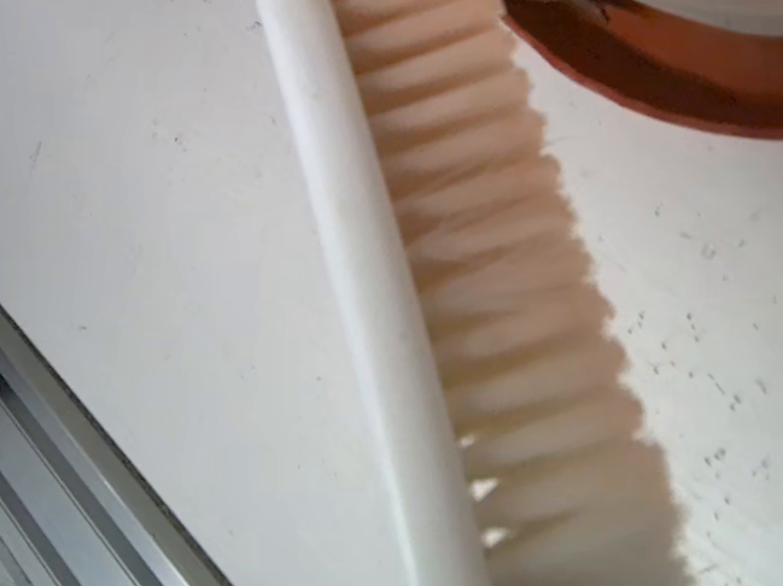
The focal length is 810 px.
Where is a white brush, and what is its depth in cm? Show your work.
Position in the image: (520, 466)
Edge pixels: (361, 385), (608, 334)
Size in pixels = sqrt((608 - 361)^2 + (385 - 334)^2) = 252 px
Real size: about 2.9 cm
Depth = focal length * real size / size in pixels = 810 * 2.9 / 252 = 9.3 cm
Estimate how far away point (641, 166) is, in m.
0.223
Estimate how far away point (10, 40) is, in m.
0.361
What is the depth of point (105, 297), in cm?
32.0
